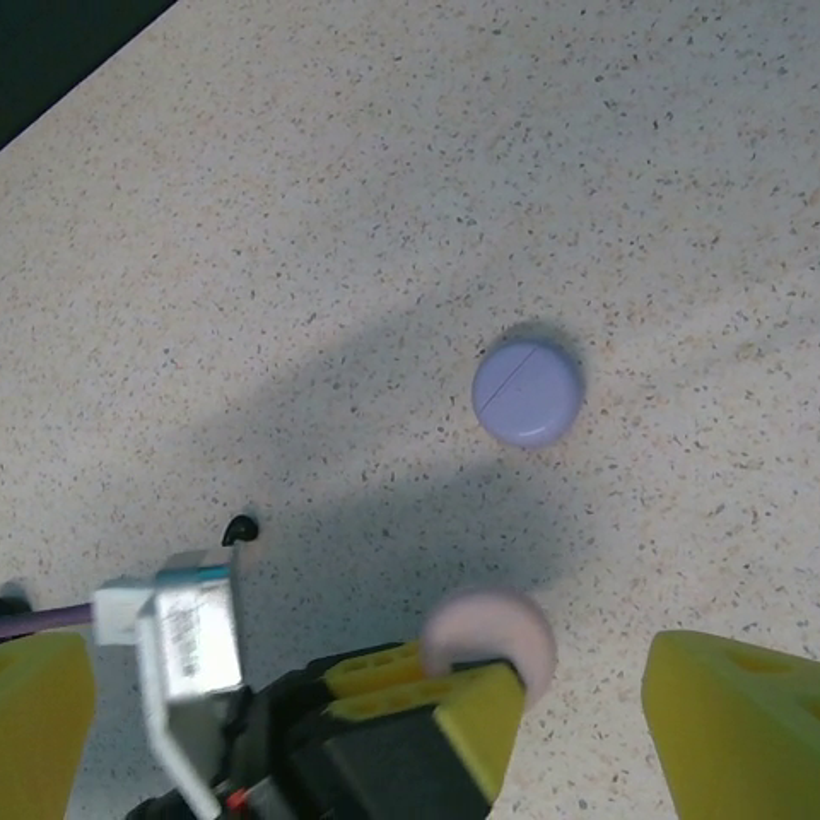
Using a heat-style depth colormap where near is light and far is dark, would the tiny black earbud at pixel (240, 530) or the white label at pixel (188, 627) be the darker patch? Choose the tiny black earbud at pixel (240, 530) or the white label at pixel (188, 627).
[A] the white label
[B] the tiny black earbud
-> [B]
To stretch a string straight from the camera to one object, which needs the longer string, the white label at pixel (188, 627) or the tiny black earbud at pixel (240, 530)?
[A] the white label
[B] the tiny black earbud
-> [B]
